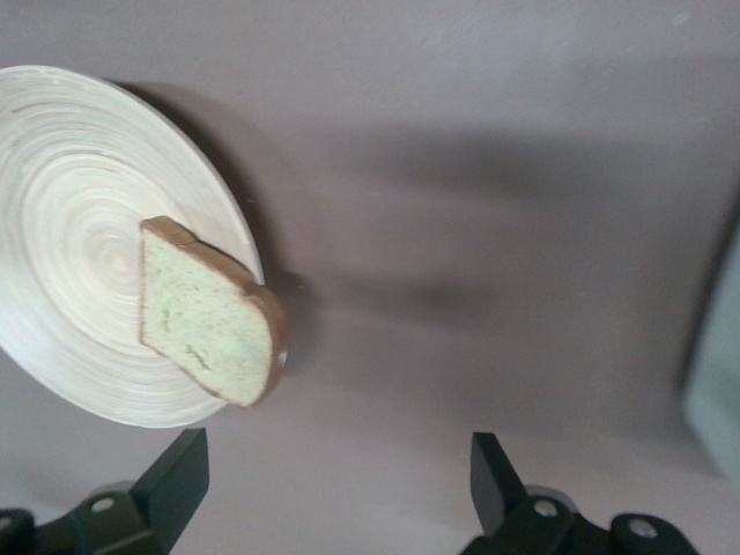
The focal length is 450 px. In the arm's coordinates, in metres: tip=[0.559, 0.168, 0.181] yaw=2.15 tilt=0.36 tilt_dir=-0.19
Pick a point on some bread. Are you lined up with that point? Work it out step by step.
Bread: at (208, 313)
Where the gripper would land: (418, 271)
Gap right in the image ≈ -0.146 m
Gap up in the image ≈ -0.025 m
Image right, in the arm's axes = (cos(yaw), sin(yaw)) = (cos(2.15), sin(2.15)) = (-0.547, 0.837)
Image up, in the arm's axes = (-sin(yaw), cos(yaw)) = (-0.837, -0.547)
Move = gap right × image right + gap up × image up = -0.146 × (-0.547, 0.837) + (-0.025) × (-0.837, -0.547) = (0.101, -0.109) m
New position = tip + move = (0.559, 0.168) + (0.101, -0.109) = (0.660, 0.059) m
Length of the move = √(0.101² + (-0.109)²) = 0.149 m
Lined up (within 0.02 m)? 0.149 ≥ 0.02, so no
